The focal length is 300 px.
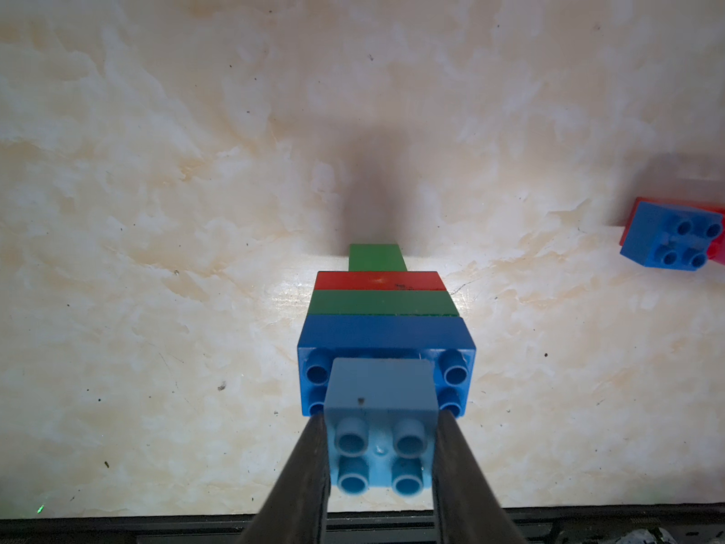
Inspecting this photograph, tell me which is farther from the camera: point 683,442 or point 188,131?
point 683,442

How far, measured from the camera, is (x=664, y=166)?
0.603 ft

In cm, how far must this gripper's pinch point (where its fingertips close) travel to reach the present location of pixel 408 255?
12.2

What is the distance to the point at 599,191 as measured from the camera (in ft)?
0.618

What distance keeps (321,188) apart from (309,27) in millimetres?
75

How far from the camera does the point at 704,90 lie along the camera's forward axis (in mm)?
167

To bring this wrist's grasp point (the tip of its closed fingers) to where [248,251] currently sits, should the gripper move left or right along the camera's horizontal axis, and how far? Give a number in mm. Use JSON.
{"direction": "left", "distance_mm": 75}

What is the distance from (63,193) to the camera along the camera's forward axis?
177mm

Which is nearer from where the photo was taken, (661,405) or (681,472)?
(661,405)

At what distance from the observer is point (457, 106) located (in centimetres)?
16.7

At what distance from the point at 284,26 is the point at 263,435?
0.870ft

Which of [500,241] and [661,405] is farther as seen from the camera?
[661,405]

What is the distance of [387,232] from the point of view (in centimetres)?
19.3

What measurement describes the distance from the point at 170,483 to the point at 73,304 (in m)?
0.167

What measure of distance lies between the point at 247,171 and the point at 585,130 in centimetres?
20.0

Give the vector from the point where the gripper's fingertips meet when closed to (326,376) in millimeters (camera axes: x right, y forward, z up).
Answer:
(-17, 15, 13)

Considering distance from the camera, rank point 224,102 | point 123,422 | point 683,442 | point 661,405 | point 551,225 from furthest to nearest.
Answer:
point 683,442, point 661,405, point 123,422, point 551,225, point 224,102

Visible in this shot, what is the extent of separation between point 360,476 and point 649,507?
0.435 m

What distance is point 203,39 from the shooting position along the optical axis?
151 mm

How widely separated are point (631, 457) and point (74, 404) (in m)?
0.486

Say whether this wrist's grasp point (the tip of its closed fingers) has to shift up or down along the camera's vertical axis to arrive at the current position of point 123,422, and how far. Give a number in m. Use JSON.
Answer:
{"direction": "down", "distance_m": 0.060}

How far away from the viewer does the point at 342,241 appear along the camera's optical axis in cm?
19.4

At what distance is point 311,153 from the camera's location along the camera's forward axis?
6.83 inches

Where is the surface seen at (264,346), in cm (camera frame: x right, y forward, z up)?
(-7.0, 22.2, -4.9)

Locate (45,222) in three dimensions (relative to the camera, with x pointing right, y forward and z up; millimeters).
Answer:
(-184, 183, 27)

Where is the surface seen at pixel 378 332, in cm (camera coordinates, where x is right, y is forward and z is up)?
(0.6, 11.5, -2.1)

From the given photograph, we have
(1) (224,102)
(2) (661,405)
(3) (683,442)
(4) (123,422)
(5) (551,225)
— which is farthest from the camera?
(3) (683,442)
